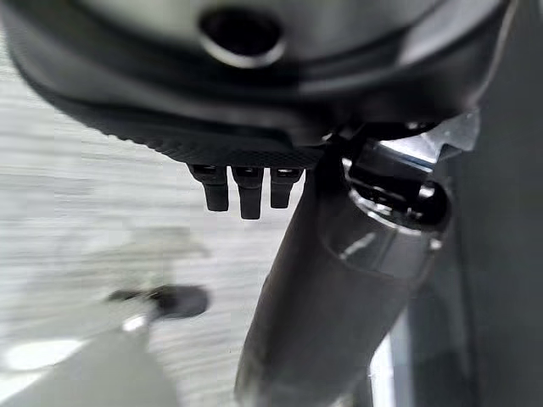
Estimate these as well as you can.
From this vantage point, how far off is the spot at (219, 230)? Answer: About 59.4 centimetres.
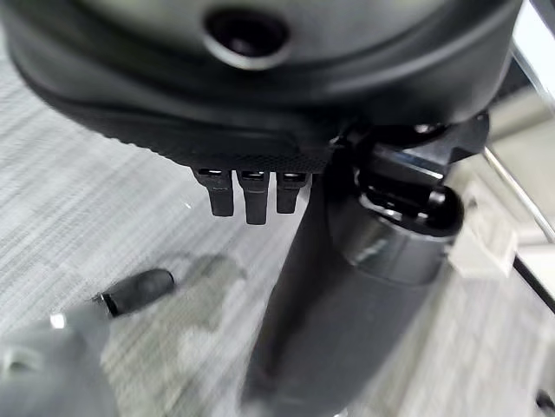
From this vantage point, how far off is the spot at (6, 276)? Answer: About 49.8 centimetres.
